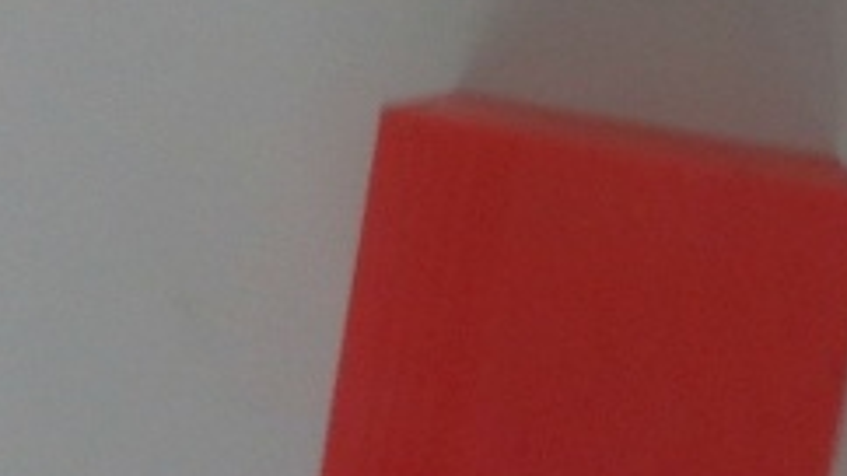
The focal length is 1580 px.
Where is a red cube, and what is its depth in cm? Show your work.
Pixel: (610, 267)
Edges: (345, 343), (836, 438)
Apparent size = √((836 − 345)² + (438 − 343)²) = 500 px
Actual size ≈ 5.0 cm
Distance from the camera = focal length × actual size / apparent size = 1580 × 5.0 / 500 = 15.8 cm
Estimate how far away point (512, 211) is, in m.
0.16
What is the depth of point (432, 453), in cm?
16.1
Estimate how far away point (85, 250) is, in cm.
21.4
